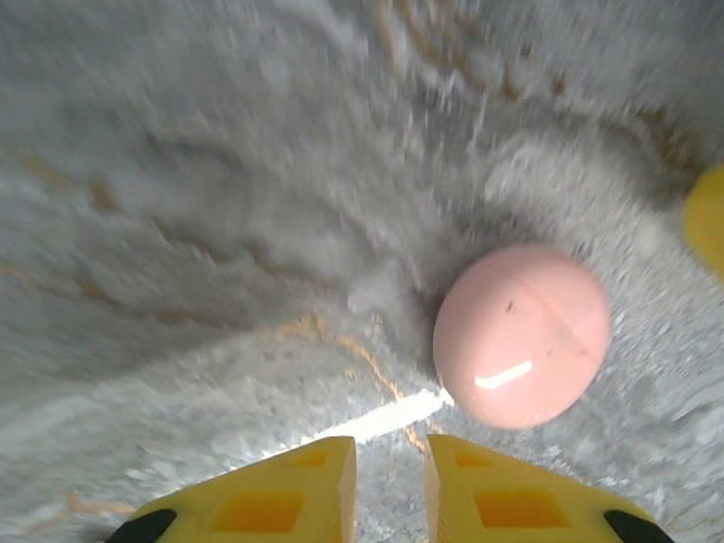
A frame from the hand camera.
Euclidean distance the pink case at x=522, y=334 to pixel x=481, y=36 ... 7.3 centimeters.
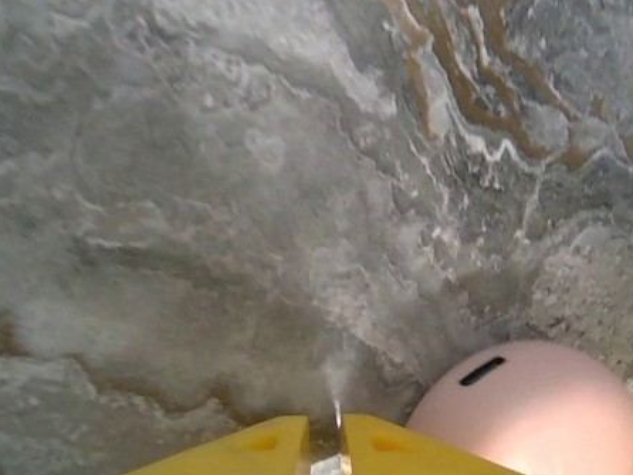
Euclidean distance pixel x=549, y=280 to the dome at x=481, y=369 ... 2.5 centimeters.
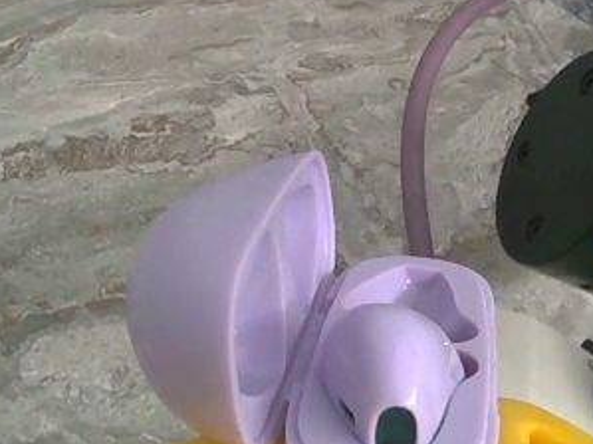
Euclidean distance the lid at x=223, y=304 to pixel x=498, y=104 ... 51.0 centimeters.
